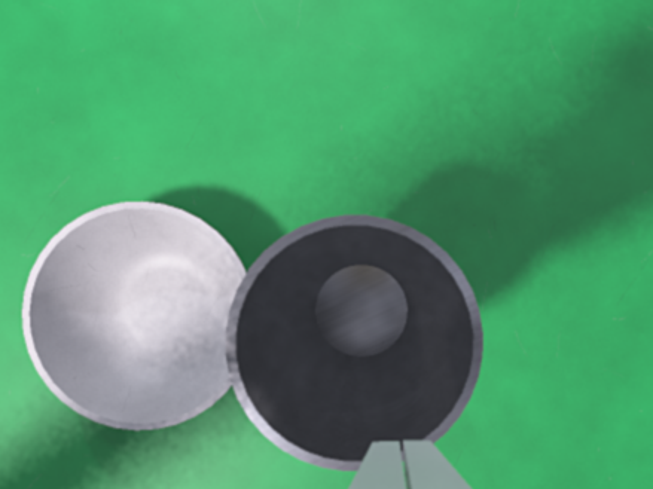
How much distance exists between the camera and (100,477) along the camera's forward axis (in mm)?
224

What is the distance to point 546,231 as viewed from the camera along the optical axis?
203mm

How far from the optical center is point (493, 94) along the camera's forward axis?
21.1 cm

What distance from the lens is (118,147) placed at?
23.3cm

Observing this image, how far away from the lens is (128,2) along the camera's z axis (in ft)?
0.776

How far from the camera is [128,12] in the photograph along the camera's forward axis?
23.6cm

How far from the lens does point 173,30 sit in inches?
9.17

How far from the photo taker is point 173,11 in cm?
23.4

